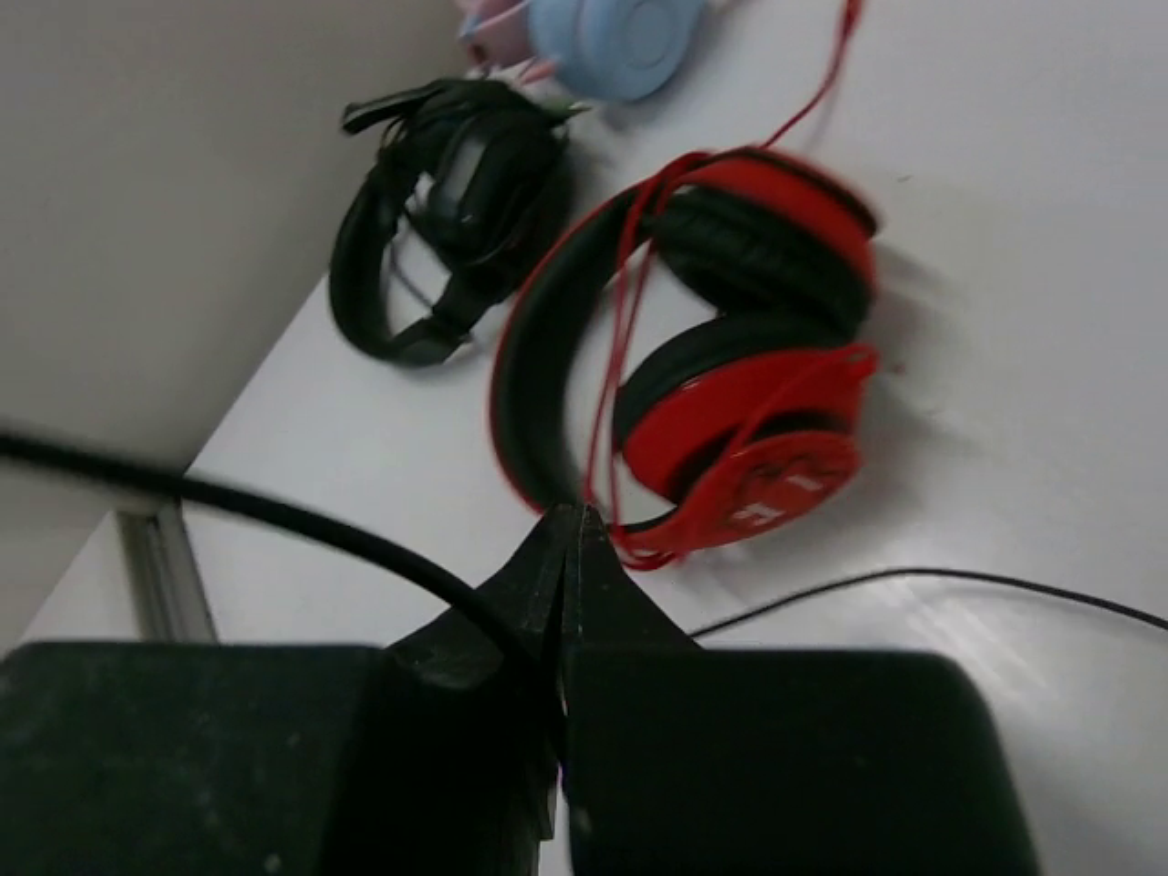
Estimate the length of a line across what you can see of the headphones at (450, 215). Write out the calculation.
Real size ≈ 15.5 cm
Edge pixels: (439, 361), (462, 81)
Apparent size = √((462 − 439)² + (361 − 81)²) = 281 px
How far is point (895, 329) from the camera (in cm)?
28.0
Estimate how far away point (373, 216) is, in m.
0.48
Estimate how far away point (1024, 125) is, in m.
0.28
